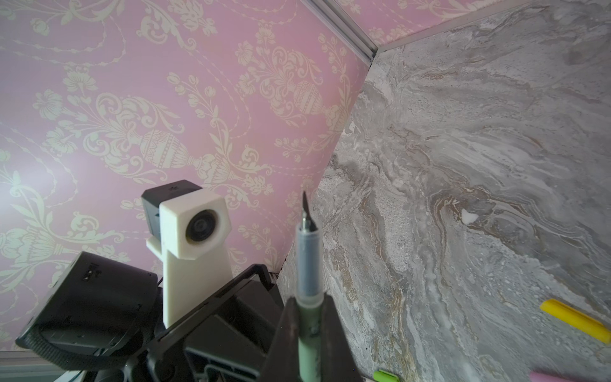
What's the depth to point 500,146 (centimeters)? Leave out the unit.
29.1

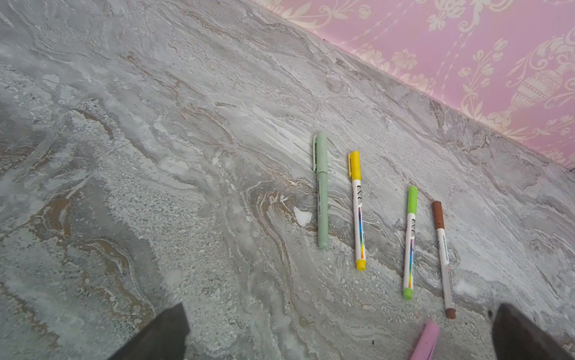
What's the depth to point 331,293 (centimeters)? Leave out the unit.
30.8

